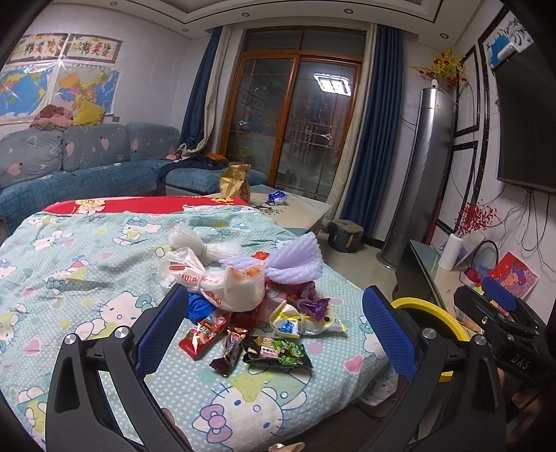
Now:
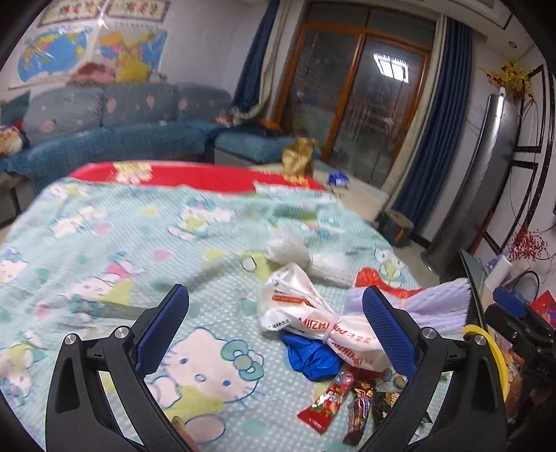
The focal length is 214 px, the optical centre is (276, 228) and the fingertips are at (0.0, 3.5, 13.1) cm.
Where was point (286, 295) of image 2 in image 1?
[177, 264]
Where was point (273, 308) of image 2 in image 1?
[169, 274]
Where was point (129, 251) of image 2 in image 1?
[86, 254]
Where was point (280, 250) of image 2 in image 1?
[177, 239]
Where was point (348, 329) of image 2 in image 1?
[210, 278]
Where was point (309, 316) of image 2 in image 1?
[185, 272]
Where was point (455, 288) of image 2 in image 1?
[301, 241]
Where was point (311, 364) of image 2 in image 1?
[192, 310]
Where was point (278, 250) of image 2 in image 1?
[176, 239]
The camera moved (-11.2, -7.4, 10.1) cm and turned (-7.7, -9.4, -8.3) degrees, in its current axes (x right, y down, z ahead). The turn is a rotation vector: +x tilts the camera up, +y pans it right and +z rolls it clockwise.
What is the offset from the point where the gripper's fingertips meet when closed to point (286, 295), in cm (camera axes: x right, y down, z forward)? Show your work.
Match in image 1: (177, 264)
Lens distortion: small
With the camera's turn undone = (177, 264) rotated by (7.7, 9.4, 8.3) degrees = (216, 223)
Shift in y = 223 − 295 = -72 px
Pixels from centre = 223 − 228 = -5 px
Depth = (focal length × move down − pixels from centre × move ahead) ÷ shift = (214 × (-7.4) − (-5) × 10.1) ÷ (-72) = (-1583.6 − (-50.5)) ÷ (-72) = -1533.1 ÷ (-72) = 21.3 cm
Right of the camera ≈ 1.0 cm
Down from the camera ≈ 6.8 cm
From the fingertips = (right, down, depth) − fingertips = (1.0, 6.8, 21.3) − (0.0, 3.5, 13.1) = (1.0, 3.3, 8.2) cm
If I closed now, would that point be between the fingertips? no
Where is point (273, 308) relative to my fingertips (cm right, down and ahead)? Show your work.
Match in image 1: (169, 274)
Lens distortion: significant, but it mostly cancels in the depth
With the camera's turn undone = (169, 274) rotated by (7.7, 9.4, 8.3) degrees = (208, 230)
Shift in y = 230 − 308 = -78 px
Pixels from centre = 230 − 228 = 2 px
Depth = (focal length × move down − pixels from centre × move ahead) ÷ shift = (214 × (-7.4) − 2 × 10.1) ÷ (-78) = (-1583.6 − 20.2) ÷ (-78) = -1603.8 ÷ (-78) = 20.6 cm
Right of the camera ≈ -0.3 cm
Down from the camera ≈ 8.0 cm
From the fingertips = (right, down, depth) − fingertips = (-0.3, 8.0, 20.6) − (0.0, 3.5, 13.1) = (-0.3, 4.5, 7.5) cm
If I closed now, would that point be between the fingertips? no
